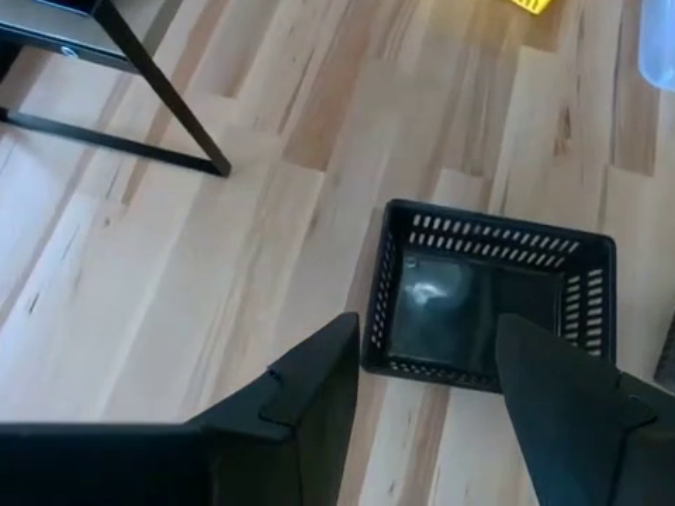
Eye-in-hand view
- camera depth of the black basket near [471, 266]: 346 millimetres
- the black basket near [471, 266] side-to-side offset: Right by 47 millimetres
